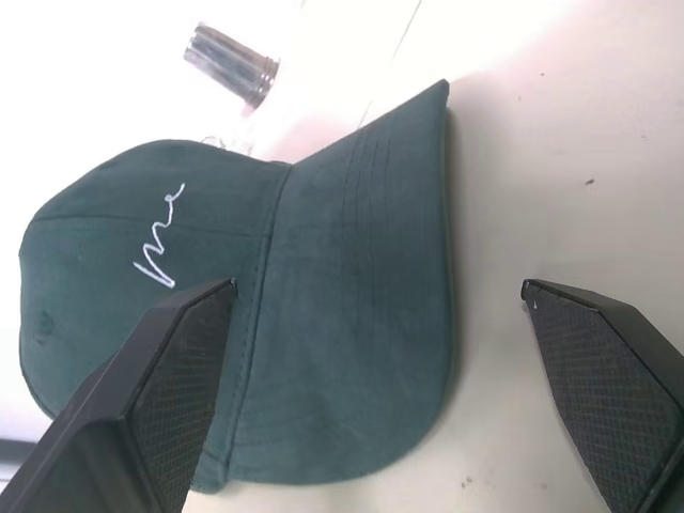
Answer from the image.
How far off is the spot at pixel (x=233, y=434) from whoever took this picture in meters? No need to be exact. 0.17 metres
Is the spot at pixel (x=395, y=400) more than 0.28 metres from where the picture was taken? no
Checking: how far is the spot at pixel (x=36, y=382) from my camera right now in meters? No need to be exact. 0.18 metres
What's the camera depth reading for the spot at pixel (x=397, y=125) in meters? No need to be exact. 0.15 metres
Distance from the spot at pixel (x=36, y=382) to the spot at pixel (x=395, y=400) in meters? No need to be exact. 0.16 metres
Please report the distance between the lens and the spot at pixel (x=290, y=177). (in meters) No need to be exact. 0.19 metres
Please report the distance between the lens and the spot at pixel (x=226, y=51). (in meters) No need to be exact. 0.42 metres
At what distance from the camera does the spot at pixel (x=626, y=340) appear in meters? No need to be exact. 0.07 metres
